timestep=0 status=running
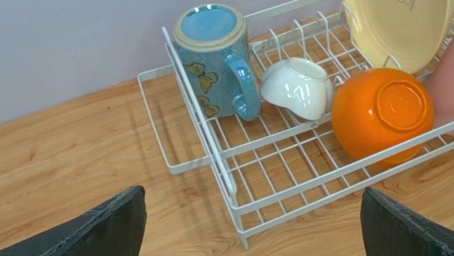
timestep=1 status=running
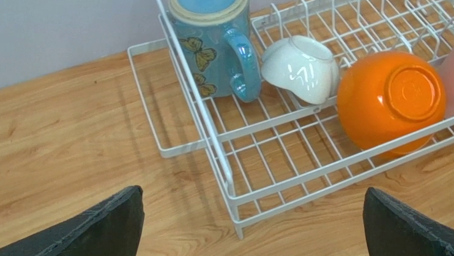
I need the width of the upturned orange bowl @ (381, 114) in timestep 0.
4.1 inches
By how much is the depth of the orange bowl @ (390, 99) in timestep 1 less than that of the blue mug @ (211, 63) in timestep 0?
2.4 inches
